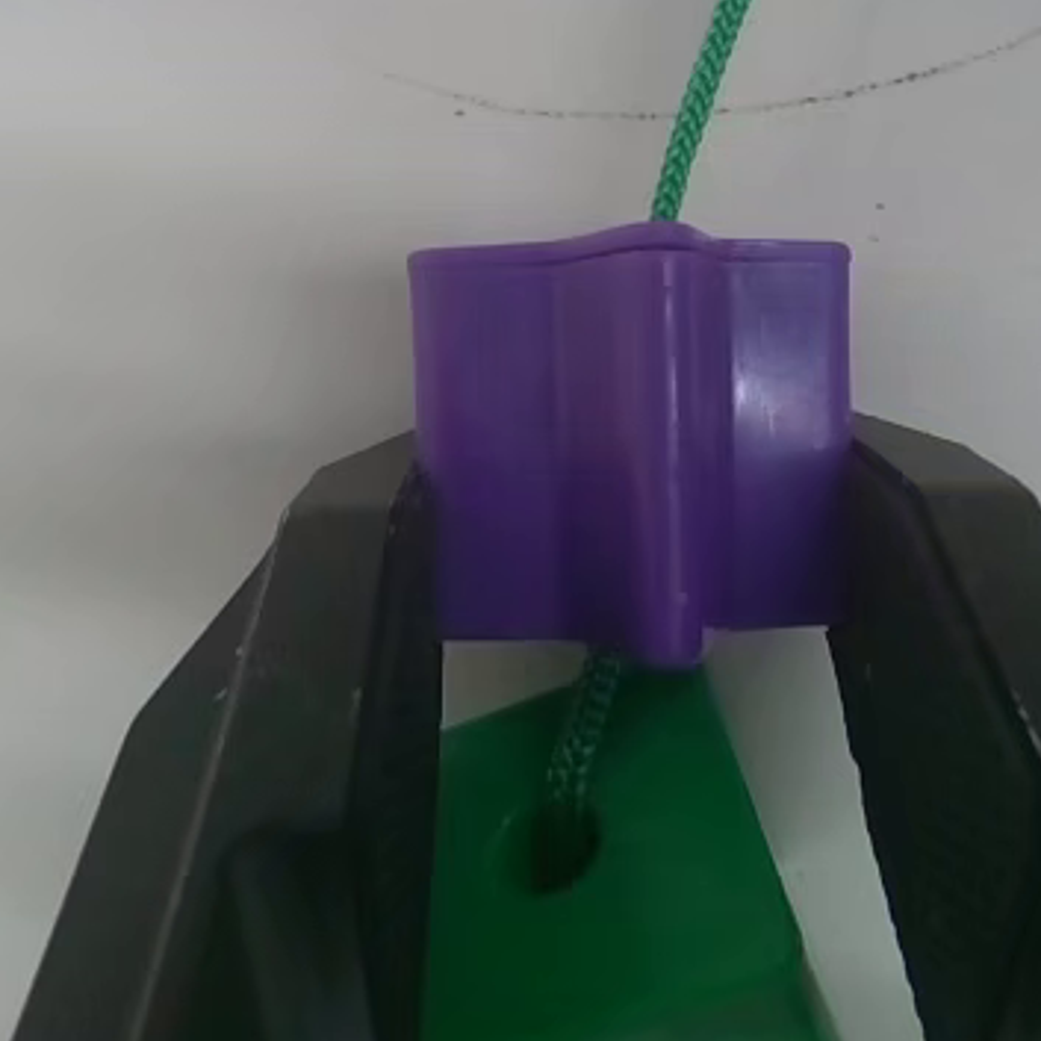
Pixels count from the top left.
Q: Depth of the purple block at column 632, row 434 from the viewer, in inches?
A: 3.2 inches.
Q: Planning a pinch grasp: is the purple block at column 632, row 434 narrower than the 2 inches finger gap?
A: Yes.
Q: What's the depth of the dark green block at column 603, row 889 in this frame, in inches?
A: 3.4 inches.
